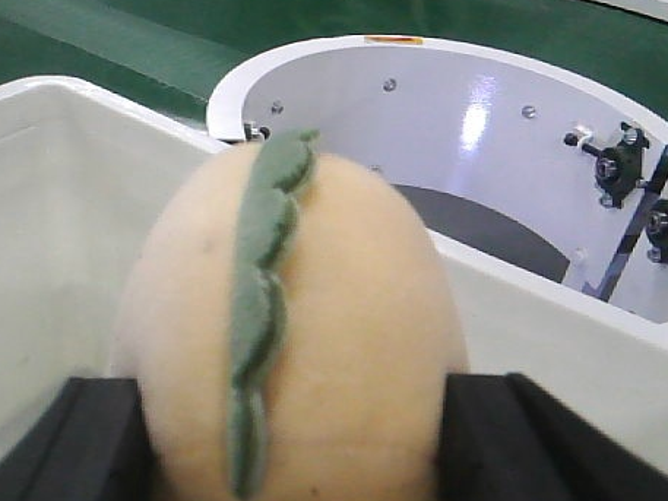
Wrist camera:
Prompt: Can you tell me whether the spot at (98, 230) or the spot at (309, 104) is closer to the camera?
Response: the spot at (98, 230)

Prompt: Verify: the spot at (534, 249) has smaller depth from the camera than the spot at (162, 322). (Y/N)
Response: N

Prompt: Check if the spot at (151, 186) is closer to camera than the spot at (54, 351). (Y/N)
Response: Y

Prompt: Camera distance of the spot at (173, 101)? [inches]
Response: roughly 35.7 inches

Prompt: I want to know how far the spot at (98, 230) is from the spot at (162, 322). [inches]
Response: roughly 13.6 inches

